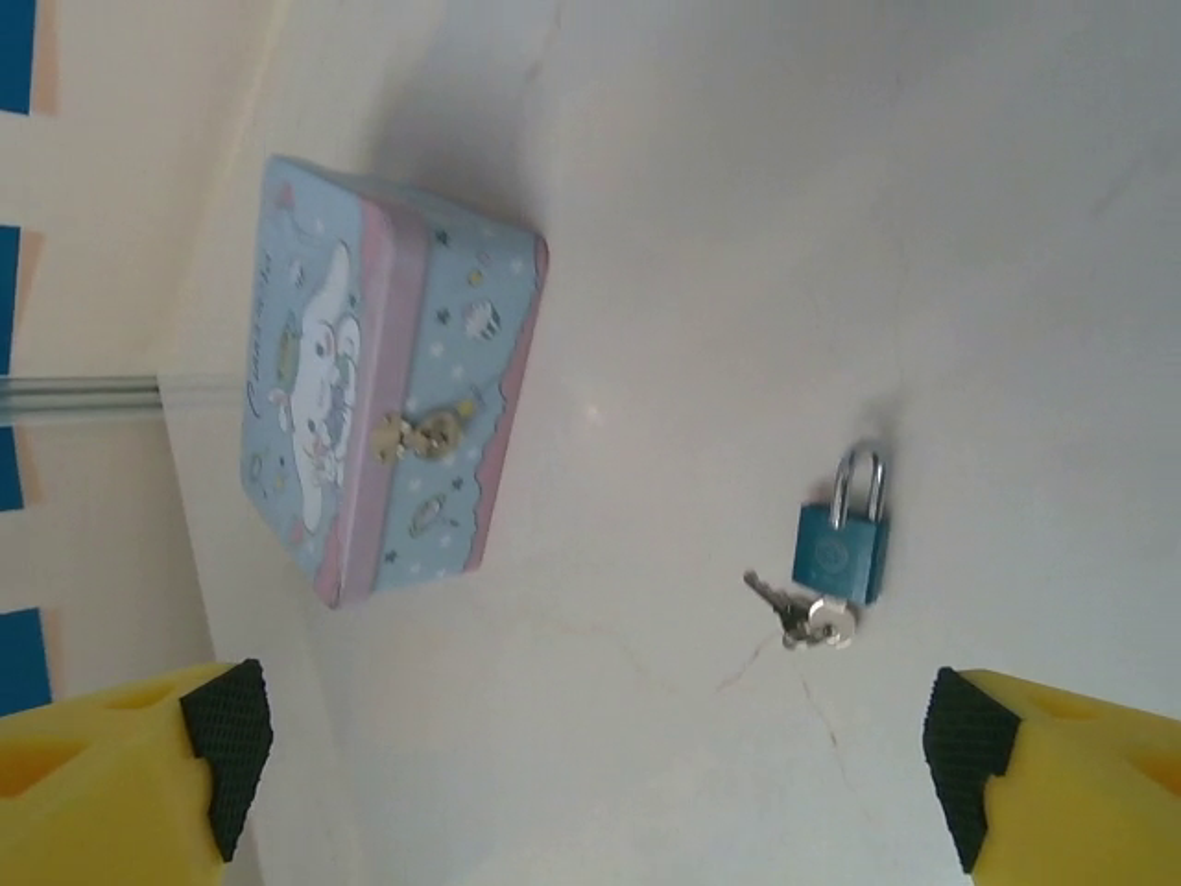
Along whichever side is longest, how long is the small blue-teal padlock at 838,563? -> Around 4.4cm
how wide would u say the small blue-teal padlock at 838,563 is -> Around 2.4cm
